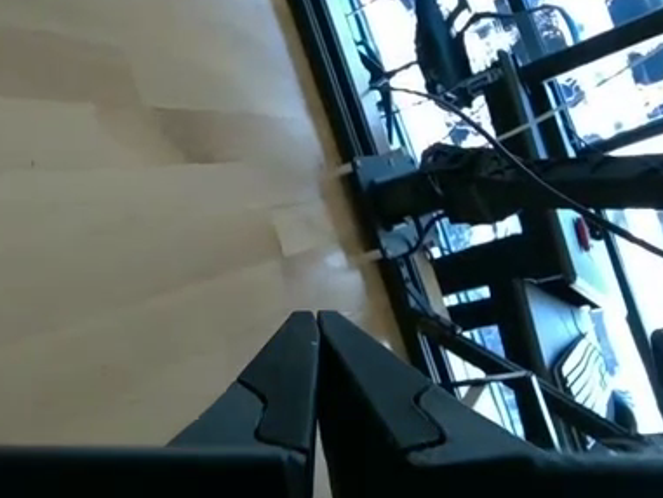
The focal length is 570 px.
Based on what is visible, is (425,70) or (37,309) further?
(425,70)

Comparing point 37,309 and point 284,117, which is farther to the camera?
point 284,117

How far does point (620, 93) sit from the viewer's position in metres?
3.421

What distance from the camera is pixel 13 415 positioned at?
0.267 meters

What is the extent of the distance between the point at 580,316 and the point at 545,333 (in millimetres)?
358

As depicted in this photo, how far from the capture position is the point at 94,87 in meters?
0.375

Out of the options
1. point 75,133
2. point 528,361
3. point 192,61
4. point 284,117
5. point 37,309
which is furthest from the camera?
point 528,361

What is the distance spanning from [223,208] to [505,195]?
0.971 ft

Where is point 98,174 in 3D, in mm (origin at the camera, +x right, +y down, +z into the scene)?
(-155, -49, 356)

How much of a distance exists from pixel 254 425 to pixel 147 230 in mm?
343

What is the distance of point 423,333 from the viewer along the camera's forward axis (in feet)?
2.235

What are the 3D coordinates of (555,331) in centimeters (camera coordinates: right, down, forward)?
(40.4, 15.1, 109.1)

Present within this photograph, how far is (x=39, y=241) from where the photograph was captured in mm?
305

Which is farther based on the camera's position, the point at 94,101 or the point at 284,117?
the point at 284,117

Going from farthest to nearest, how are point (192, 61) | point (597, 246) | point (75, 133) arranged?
point (597, 246) > point (192, 61) > point (75, 133)

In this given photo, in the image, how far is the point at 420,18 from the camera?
282.8 centimetres

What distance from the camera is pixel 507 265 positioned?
1.037 m

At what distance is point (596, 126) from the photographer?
11.441 ft

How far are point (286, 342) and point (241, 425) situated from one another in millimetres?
28

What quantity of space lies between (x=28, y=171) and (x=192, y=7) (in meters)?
0.268

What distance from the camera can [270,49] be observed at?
2.016ft

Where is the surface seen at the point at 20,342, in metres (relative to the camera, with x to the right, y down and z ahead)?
(-0.165, 0.050, 0.280)

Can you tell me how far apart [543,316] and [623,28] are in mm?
513
